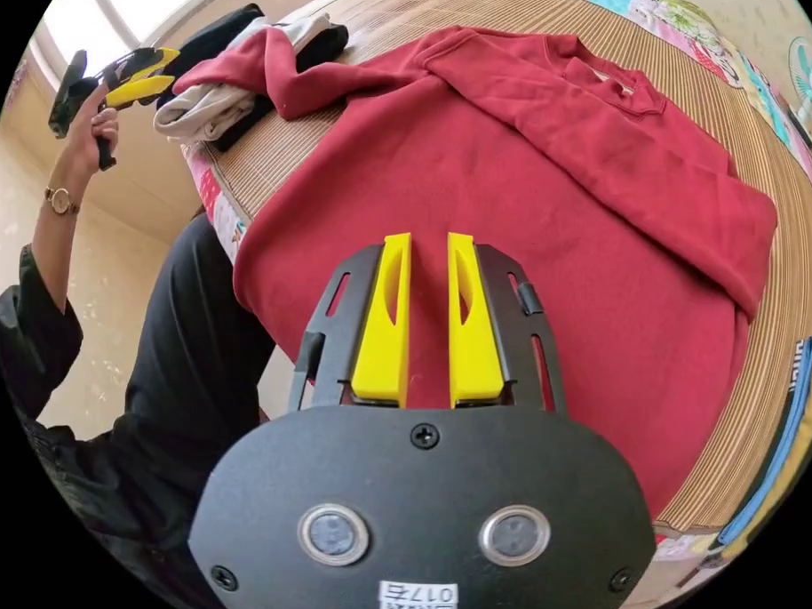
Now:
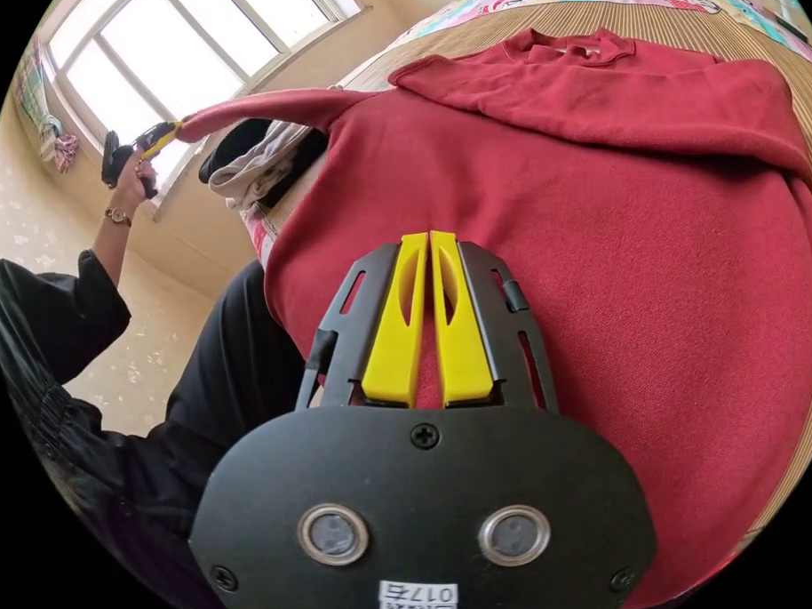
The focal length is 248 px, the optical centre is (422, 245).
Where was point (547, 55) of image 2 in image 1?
[586, 76]
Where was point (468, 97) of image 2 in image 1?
[505, 105]
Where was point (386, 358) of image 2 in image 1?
moved
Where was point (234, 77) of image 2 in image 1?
out of view
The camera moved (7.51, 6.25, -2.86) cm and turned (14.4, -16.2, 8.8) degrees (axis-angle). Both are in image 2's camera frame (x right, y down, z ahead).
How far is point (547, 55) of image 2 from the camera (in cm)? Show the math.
Match in image 1: (586, 76)
Lens distortion: too large to triangulate
Estimated depth ≈ 26.0 cm
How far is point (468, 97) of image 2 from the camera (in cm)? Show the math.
Match in image 1: (505, 105)
Lens distortion: too large to triangulate
Estimated depth ≈ 24.2 cm
